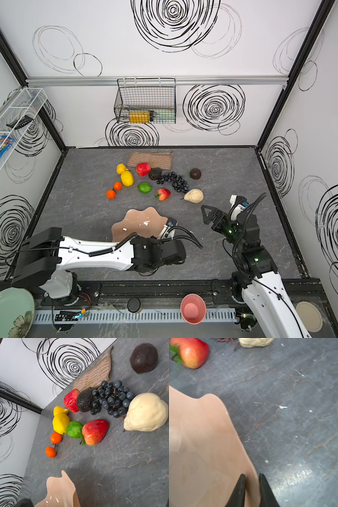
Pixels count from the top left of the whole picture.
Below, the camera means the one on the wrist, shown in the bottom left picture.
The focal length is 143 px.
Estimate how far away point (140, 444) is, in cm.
28.9
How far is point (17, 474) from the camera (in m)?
0.78
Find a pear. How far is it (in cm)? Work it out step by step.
Position in the image: (146, 412)
Edges: (128, 410), (168, 413)
Size in the image = √((168 - 128)² + (413 - 410)²) = 40 px
Real size ≈ 6.8 cm
Depth = focal length × real size / size in the image = 143 × 6.8 / 40 = 24.3 cm
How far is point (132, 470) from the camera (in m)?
0.28
